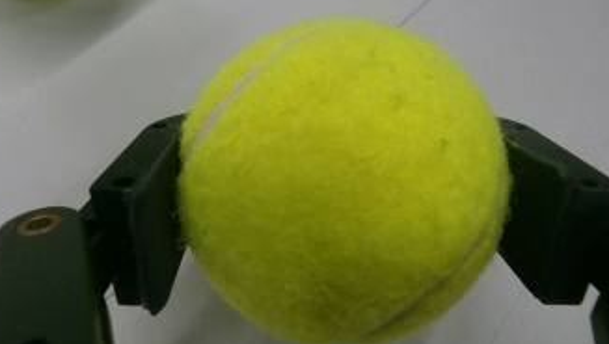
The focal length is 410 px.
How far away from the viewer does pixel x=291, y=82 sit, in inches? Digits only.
3
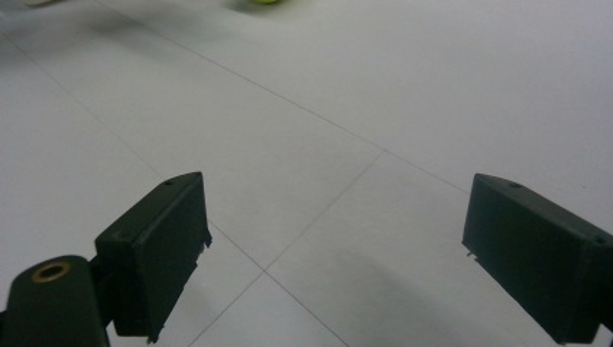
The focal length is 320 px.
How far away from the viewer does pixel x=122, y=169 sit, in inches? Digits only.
7
